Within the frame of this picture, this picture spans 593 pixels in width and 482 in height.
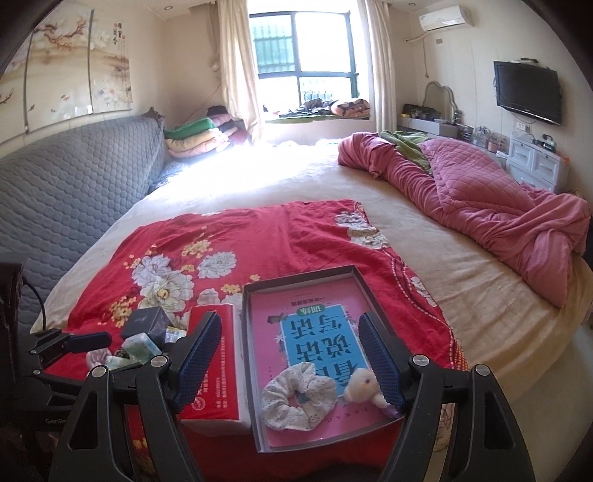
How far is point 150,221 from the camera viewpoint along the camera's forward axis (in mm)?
820

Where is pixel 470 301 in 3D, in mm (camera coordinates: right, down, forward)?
(363, 98, 355)

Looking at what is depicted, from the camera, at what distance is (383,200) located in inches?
30.38

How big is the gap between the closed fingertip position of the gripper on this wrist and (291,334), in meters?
0.252

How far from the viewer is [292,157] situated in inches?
55.92

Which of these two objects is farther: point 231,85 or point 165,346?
point 231,85

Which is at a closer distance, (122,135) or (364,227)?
(364,227)

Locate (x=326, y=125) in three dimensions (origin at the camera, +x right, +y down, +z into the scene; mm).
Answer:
(448, -1670, 2624)

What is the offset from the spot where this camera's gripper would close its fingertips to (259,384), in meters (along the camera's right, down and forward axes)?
(-0.049, 0.154, 0.164)

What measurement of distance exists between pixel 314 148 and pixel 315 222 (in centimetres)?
121.1

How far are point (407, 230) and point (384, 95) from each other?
2667 mm

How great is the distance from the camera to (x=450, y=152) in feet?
2.506

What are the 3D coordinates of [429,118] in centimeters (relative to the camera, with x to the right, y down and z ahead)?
(185.9, -183.8, 227.7)

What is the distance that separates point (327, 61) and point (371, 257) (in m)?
3.748

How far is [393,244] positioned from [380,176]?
538mm

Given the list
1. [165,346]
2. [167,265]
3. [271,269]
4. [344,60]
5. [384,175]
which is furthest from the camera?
[344,60]

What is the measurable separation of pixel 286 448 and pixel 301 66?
3985 mm

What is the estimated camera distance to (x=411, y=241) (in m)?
0.550

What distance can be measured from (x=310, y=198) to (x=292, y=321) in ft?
1.800

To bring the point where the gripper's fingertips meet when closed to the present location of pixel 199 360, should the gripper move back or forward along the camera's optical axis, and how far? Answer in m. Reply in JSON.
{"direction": "back", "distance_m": 0.044}

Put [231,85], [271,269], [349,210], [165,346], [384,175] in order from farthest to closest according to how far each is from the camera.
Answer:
[231,85]
[384,175]
[349,210]
[271,269]
[165,346]

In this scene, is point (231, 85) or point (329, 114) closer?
point (231, 85)

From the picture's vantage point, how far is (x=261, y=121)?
2351 mm

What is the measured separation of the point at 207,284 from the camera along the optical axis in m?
0.481

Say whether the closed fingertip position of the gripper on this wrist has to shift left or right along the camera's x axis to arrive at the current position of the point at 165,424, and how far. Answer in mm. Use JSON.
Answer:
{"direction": "left", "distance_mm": 39}

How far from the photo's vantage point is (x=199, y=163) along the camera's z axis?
5.375 ft

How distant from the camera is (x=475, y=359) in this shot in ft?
0.844
